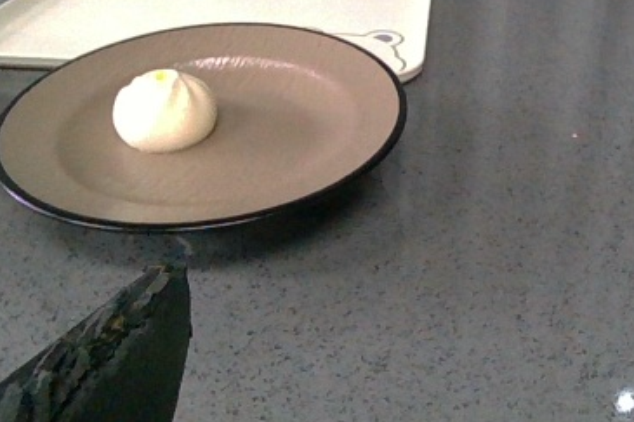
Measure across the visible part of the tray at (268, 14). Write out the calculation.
True size ~ 37.6 cm
Edges: (0, 6), (427, 20)
Size in pixels = sqrt((427 - 0)**2 + (20 - 6)**2) = 427 px
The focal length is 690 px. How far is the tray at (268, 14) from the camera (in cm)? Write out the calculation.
Depth = focal length * true size / size in pixels = 690 * 37.6 / 427 = 60.8 cm
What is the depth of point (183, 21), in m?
0.611
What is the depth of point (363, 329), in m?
0.311
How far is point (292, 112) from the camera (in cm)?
43.1
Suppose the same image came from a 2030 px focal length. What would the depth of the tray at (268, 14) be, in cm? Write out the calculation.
Depth = focal length * true size / size in pixels = 2030 * 37.6 / 427 = 178.8 cm
